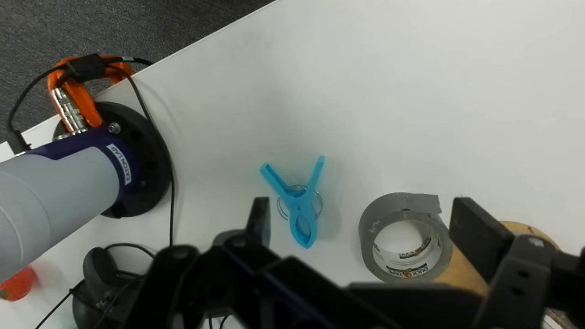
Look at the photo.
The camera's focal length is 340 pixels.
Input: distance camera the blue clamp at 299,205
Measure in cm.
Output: About 42.0cm.
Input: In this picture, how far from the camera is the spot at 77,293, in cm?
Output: About 50.5cm.
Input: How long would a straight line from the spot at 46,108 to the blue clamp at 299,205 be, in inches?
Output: About 54.3in.
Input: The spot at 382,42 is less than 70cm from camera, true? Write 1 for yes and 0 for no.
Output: 1
